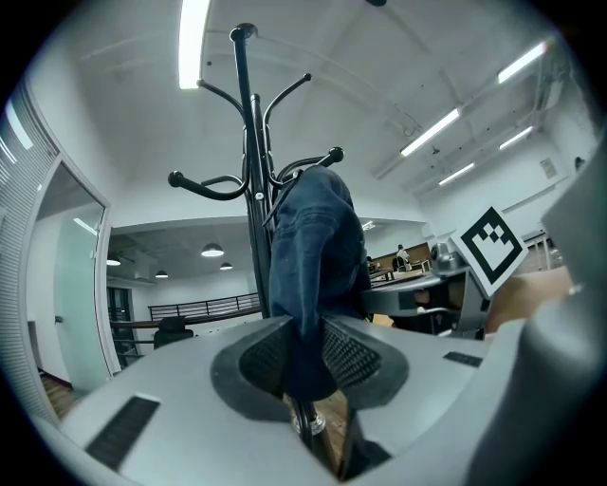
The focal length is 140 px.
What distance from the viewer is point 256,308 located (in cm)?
160.8

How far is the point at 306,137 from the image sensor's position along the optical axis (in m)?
2.135

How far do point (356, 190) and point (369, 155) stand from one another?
2.794 ft

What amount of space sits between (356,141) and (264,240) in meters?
3.077

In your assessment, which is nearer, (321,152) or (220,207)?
(220,207)

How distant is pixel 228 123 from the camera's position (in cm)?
152.2

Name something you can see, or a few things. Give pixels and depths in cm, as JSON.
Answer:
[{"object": "dark fabric", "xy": [313, 246], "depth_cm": 10.2}]

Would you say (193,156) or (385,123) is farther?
(385,123)

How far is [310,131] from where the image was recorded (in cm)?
204.6

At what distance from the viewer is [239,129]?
1.649 metres

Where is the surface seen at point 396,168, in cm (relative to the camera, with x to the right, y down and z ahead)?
(229.8, -185.3, 293.6)

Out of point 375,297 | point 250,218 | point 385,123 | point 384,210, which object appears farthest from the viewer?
point 384,210

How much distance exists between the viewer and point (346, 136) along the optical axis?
2.195 meters

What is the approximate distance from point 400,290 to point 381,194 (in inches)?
152.78

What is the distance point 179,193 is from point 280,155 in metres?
1.716

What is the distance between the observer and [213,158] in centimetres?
170.5

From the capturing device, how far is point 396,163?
269.8cm

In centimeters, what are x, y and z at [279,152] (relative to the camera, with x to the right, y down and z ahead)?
(-42.7, -159.1, 223.4)
